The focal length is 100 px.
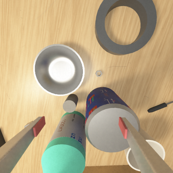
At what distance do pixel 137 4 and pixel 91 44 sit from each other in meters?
0.10

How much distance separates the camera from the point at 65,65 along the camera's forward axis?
8.67 inches

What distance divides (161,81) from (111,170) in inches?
10.00

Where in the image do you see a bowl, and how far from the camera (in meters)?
[58, 70], 0.223 meters

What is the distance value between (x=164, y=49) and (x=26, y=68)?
0.988 ft

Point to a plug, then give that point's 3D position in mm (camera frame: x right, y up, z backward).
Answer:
[159, 107], at (165, -47, -232)

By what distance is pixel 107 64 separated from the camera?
0.731ft

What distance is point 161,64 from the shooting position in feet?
0.72

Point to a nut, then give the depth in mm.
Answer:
(100, 74), 221 mm

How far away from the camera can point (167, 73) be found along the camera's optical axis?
0.23 m

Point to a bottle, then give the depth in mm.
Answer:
(66, 148), 138 mm

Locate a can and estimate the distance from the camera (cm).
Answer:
[107,120], 13.0 cm

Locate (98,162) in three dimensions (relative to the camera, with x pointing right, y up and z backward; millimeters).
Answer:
(33, -208, -276)

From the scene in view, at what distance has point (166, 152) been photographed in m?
0.27

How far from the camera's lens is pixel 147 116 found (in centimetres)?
24.7

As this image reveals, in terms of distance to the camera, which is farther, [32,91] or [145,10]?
[32,91]

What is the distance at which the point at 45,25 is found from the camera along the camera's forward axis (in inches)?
8.21

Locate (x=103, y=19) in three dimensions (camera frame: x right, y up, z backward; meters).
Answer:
(0.030, 0.120, -0.183)

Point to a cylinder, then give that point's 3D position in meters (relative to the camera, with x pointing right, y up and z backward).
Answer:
(70, 103), at (-0.031, -0.033, -0.195)

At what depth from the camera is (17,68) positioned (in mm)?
227

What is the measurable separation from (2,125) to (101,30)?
12.71 inches

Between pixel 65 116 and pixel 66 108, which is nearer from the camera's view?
pixel 66 108
